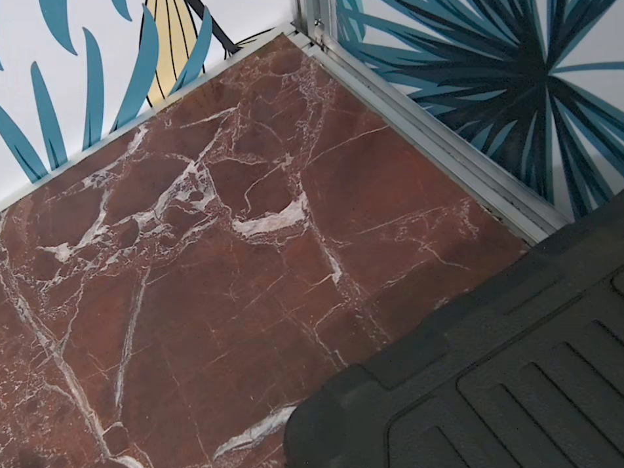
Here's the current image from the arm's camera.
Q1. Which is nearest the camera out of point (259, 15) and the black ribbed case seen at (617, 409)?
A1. the black ribbed case seen at (617, 409)

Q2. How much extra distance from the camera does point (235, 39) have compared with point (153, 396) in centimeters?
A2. 21.9 centimetres

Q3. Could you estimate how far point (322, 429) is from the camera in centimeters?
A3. 20.9 centimetres

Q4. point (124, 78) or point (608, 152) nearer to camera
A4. point (608, 152)

